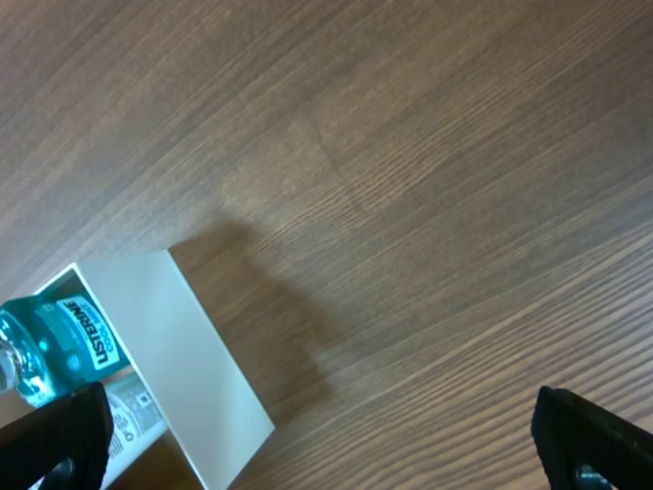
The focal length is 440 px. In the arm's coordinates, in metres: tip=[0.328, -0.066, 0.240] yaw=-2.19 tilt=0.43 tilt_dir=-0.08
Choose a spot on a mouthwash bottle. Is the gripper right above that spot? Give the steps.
Mouthwash bottle: pixel (48, 351)
Going straight down, the gripper lands at: (411, 269)
Offset right in the image ≈ -0.212 m
Offset up in the image ≈ -0.043 m
Image right, in the arm's axes = (cos(yaw), sin(yaw)) = (cos(-2.19), sin(-2.19)) = (-0.580, -0.814)
Image up, in the arm's axes = (-sin(yaw), cos(yaw)) = (0.814, -0.580)
Move = offset right × image right + offset up × image up = -0.212 × (-0.580, -0.814) + (-0.043) × (0.814, -0.580) = (0.088, 0.198) m
Goal = tip + move = (0.328, -0.066) + (0.088, 0.198) = (0.416, 0.132) m
Distance to move = √(0.088² + 0.198²) = 0.217 m
Lined up (within 0.02 m)? 0.217 ≥ 0.02, so no
